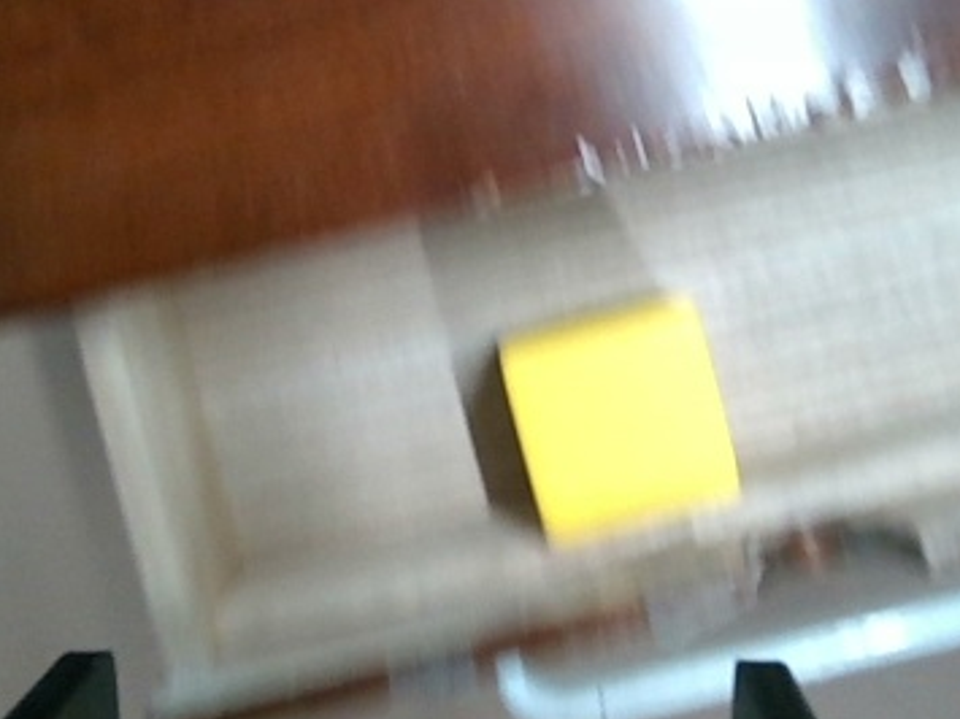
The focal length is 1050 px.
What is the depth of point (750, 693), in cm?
13.5
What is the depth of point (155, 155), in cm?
21.0
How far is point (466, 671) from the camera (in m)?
0.24
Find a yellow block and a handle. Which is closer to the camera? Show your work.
Yellow block: at (615, 393), depth ≈ 25.1 cm
Handle: at (891, 617), depth ≈ 27.8 cm
Depths: 25.1 < 27.8
Closer to the camera: yellow block
